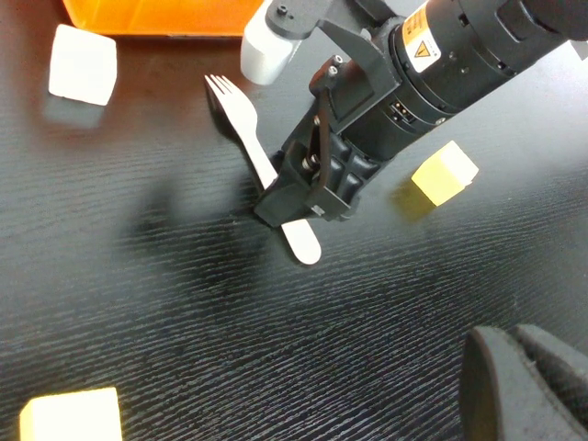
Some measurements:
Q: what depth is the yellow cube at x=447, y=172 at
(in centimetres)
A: 47.9 cm.
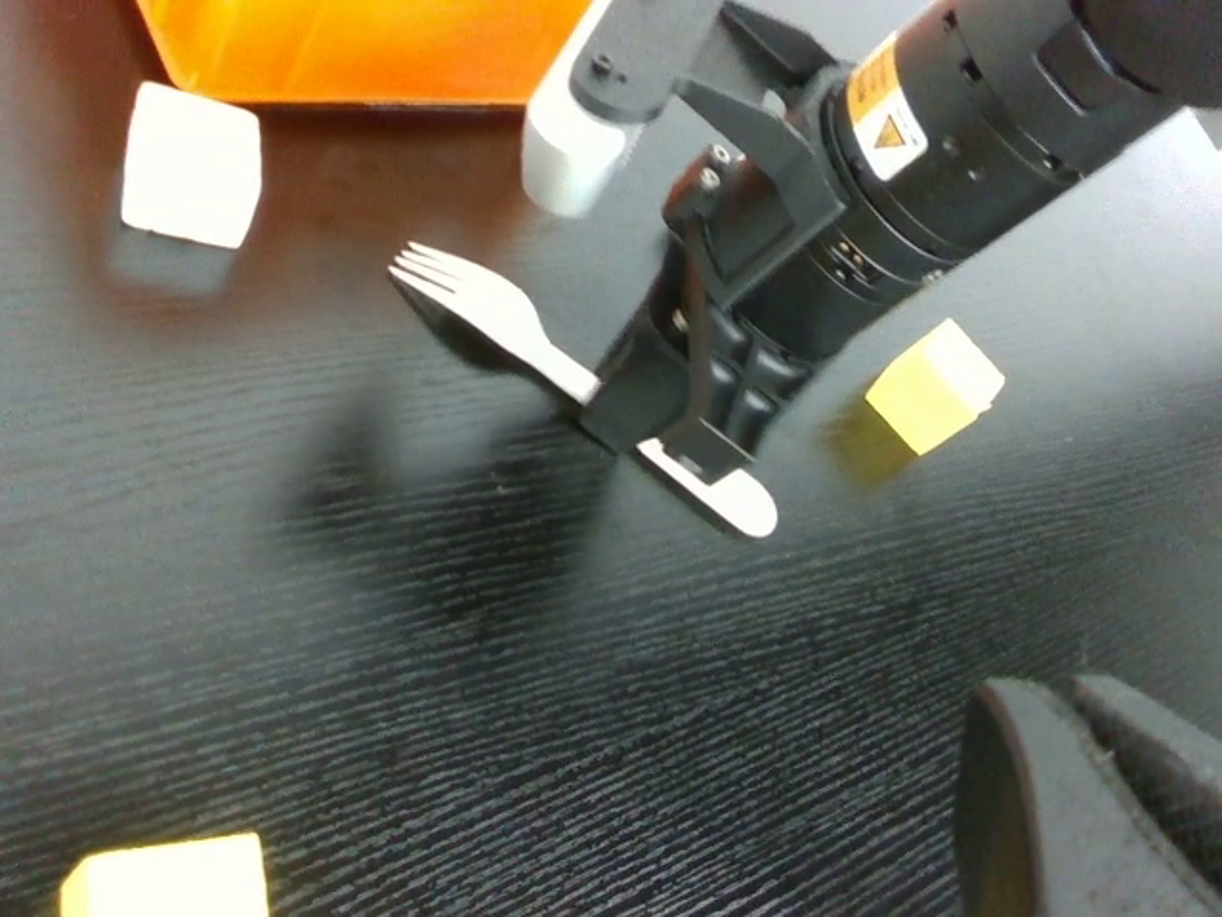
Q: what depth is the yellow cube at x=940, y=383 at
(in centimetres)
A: 48.2 cm.
